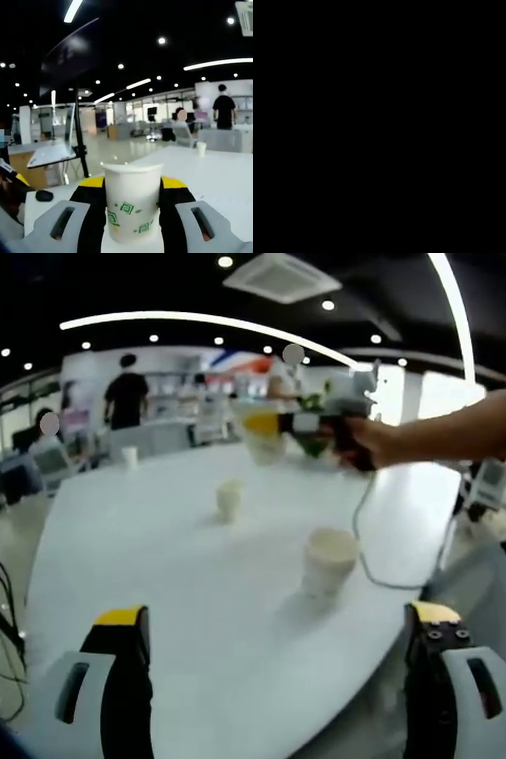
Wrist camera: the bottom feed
Which is more close to camera, the white table @ (174, 569) or the paper cup @ (265, 446)? Reply in plain English. Answer: Pretty sure it's the paper cup.
I'm trying to figure out if the surface at (397, 580) or the surface at (123, 489) is closer to the camera. Which? Reply in plain English. Answer: That would be the surface at (397, 580).
Say the depth of the surface at (326, 680). Give it in inches. Reply in plain English. Answer: The depth is 7.9 inches.
Let me check the distance from the surface at (326, 517) to the paper cup @ (265, 446). Give it in inches. Reply in plain English. Answer: Just about 13.2 inches.
If I'm looking through this camera, how far away is the surface at (326, 517) in inches? Reply in plain English. Answer: 22.8 inches, roughly.
From this vantage point, how far off is the surface at (244, 598) in inches? Reply in plain English. Answer: The depth is 13.0 inches.
Tell me the distance from the viewpoint to the surface at (446, 510). Give it in inches. Reply in plain English. Answer: About 25.3 inches from the camera.
